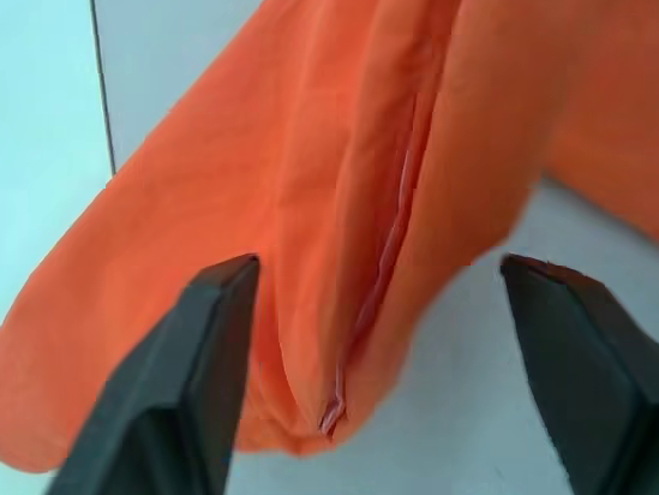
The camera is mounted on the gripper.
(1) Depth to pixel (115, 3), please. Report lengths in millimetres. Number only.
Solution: 260
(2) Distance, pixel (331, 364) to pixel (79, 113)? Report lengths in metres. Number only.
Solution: 0.228
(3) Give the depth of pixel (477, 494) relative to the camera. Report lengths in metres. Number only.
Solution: 0.177
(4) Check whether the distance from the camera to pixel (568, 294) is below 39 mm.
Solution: no
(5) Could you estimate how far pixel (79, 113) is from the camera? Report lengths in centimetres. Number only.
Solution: 25.8
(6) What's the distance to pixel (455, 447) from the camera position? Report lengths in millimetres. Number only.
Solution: 178
